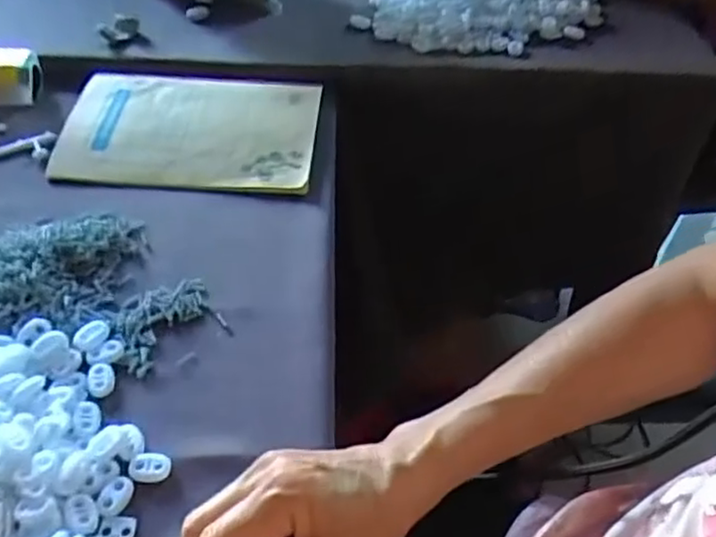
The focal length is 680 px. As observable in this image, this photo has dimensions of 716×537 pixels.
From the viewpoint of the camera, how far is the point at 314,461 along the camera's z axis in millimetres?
330

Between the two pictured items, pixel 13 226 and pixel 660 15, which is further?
pixel 660 15

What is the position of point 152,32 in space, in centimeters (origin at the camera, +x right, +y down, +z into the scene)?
(-20.3, -23.4, 68.8)

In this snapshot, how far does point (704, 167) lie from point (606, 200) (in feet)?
0.48

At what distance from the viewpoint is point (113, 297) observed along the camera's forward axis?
1.543ft

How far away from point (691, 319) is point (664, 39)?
1.558ft

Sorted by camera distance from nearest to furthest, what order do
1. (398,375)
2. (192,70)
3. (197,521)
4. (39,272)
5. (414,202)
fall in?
1. (197,521)
2. (39,272)
3. (192,70)
4. (414,202)
5. (398,375)

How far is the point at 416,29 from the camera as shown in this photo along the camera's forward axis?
0.69 meters

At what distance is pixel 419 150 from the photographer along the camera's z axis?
2.255ft

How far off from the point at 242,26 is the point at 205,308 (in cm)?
36.2

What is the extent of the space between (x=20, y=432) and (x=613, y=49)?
0.64m

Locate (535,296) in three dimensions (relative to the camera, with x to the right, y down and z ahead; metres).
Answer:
(0.278, 0.043, 1.059)

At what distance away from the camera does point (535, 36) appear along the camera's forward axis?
0.70m

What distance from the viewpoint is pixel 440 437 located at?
0.35m

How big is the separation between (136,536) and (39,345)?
137 millimetres

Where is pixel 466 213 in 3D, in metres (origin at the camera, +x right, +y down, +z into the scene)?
(0.124, -0.063, 0.776)

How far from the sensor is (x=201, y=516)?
32.3 cm

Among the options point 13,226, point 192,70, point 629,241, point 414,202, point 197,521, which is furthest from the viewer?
point 629,241

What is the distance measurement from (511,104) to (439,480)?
0.43m

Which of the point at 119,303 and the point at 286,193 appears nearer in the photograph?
the point at 119,303

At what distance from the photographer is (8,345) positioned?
424mm

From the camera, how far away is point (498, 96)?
66.6 centimetres
